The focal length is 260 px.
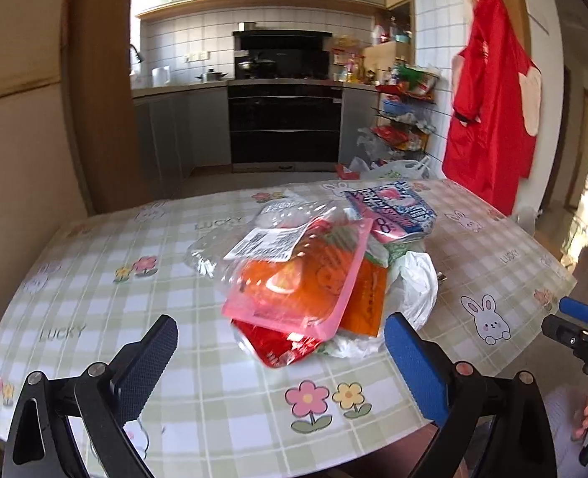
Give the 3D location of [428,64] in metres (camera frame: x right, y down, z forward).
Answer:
(0.926, -1.168, 1.262)

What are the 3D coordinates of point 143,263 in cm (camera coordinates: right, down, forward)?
(-24.6, 4.1, 36.9)

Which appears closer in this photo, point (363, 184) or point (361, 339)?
point (361, 339)

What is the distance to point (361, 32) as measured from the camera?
1918 mm

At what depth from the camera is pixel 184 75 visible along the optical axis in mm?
2012

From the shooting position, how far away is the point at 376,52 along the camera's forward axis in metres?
1.706

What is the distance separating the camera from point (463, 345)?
25.2 centimetres

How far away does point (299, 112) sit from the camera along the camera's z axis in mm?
1899

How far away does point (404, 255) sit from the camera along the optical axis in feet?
0.809

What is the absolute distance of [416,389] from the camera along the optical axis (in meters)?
0.075

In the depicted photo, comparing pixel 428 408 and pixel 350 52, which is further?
pixel 350 52

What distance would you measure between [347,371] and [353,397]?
1.20 inches

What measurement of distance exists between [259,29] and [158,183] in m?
1.860

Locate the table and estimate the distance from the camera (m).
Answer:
(84, 298), 0.289 m

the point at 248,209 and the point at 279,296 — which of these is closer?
the point at 279,296

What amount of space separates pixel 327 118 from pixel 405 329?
2123 mm

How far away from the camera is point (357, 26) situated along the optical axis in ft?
6.173

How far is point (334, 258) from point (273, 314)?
0.070m
